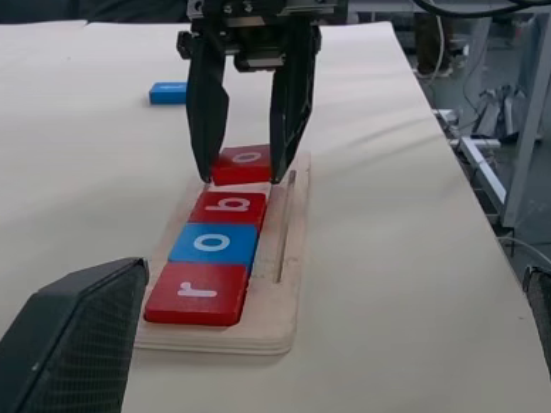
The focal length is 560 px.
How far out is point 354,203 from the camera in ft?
0.891

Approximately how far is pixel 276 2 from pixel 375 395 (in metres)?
0.169

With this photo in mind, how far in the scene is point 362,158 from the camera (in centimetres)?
32.8

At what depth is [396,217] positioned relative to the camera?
26.1 centimetres

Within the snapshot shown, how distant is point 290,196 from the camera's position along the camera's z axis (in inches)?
9.71

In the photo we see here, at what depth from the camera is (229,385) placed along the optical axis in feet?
0.551

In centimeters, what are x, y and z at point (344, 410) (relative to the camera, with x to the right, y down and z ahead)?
(2.0, 5.9, 15.7)

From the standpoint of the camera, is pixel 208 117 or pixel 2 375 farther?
pixel 208 117

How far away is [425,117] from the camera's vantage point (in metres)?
0.400

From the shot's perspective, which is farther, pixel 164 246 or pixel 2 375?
pixel 164 246

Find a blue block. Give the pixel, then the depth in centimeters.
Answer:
[168,92], 40.8 centimeters

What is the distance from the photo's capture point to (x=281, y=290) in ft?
0.624

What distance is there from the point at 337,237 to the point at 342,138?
12.9cm

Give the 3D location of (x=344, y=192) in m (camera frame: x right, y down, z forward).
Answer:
(0.035, -0.007, 0.282)

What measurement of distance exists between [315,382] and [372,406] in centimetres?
2.0

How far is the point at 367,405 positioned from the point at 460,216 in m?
0.133

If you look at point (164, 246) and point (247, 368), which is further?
point (164, 246)

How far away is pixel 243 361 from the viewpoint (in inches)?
7.01
